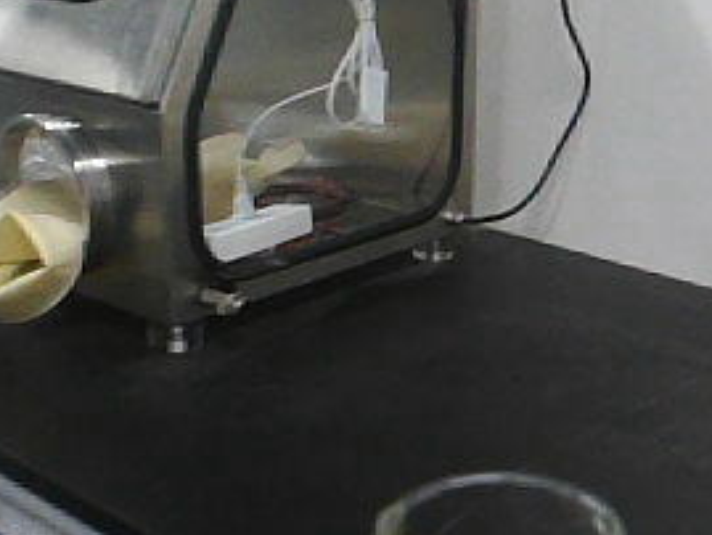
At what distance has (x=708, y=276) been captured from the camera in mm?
1408

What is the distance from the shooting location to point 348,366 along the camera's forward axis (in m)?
1.20

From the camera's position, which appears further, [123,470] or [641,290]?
[641,290]

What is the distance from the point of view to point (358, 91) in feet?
4.53

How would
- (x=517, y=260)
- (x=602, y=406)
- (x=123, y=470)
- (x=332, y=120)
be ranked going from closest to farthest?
(x=123, y=470), (x=602, y=406), (x=332, y=120), (x=517, y=260)

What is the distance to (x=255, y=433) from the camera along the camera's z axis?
1.07 metres

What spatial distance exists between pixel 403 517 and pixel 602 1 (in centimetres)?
139.1

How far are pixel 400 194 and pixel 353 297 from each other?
14.1cm

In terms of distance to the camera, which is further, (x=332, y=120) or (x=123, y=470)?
(x=332, y=120)

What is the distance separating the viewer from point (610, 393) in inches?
44.89

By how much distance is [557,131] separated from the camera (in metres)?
1.51

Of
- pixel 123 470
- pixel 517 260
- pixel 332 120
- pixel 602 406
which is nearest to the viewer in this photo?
pixel 123 470

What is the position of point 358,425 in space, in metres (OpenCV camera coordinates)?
(0.002, 0.131, 1.080)

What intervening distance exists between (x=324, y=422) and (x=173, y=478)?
147 millimetres

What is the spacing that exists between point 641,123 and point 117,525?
30.27 inches

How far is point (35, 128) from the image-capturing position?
1.22 metres

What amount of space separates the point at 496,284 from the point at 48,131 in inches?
19.39

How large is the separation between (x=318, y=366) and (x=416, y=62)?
38.3 centimetres

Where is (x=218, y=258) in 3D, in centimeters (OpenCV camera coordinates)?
(-12.8, -0.8, 125.0)

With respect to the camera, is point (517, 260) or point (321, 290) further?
point (517, 260)

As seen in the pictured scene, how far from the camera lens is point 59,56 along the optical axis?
122.6cm

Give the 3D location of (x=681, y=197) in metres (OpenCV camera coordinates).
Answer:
(0.356, -0.077, 1.413)

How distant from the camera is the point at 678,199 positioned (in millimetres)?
1417
